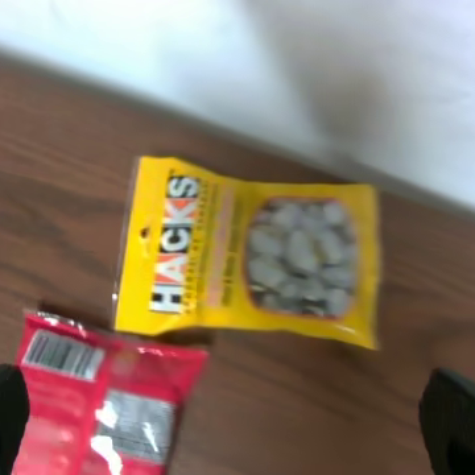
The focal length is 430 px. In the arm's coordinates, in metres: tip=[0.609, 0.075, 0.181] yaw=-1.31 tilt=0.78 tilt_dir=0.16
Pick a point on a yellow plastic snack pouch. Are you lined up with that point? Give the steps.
Yellow plastic snack pouch: at (251, 252)
Going straight down, the gripper lands at: (189, 381)
Gap right in the picture: about 0.035 m
Gap up in the picture: about 0.078 m
Picture right, in the arm's axes = (cos(yaw), sin(yaw)) = (cos(-1.31), sin(-1.31)) = (0.258, -0.966)
Picture up, in the arm's axes = (-sin(yaw), cos(yaw)) = (0.966, 0.258)
Move = gap right * picture right + gap up * picture up = 0.035 * (0.258, -0.966) + 0.078 * (0.966, 0.258) = (0.084, -0.014) m
Target = tip + move = (0.609, 0.075) + (0.084, -0.014) = (0.693, 0.061) m
Distance to move = sqrt(0.084^2 + (-0.014)^2) = 0.085 m
Lined up (within 0.02 m)? 0.085 >= 0.02, so no
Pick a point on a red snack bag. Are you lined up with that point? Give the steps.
Red snack bag: at (110, 381)
Going straight down, the gripper lands at: (189, 381)
Gap right in the picture: about -0.045 m
Gap up in the picture: about -0.001 m
Picture right, in the arm's axes = (cos(yaw), sin(yaw)) = (cos(-1.31), sin(-1.31)) = (0.258, -0.966)
Picture up, in the arm's axes = (-sin(yaw), cos(yaw)) = (0.966, 0.258)
Move = gap right * picture right + gap up * picture up = -0.045 * (0.258, -0.966) + (-0.001) * (0.966, 0.258) = (-0.013, 0.043) m
Target = tip + move = (0.609, 0.075) + (-0.013, 0.043) = (0.596, 0.118) m
Distance to move = sqrt((-0.013)^2 + 0.043^2) = 0.045 m
Lined up (within 0.02 m)? 0.045 >= 0.02, so no
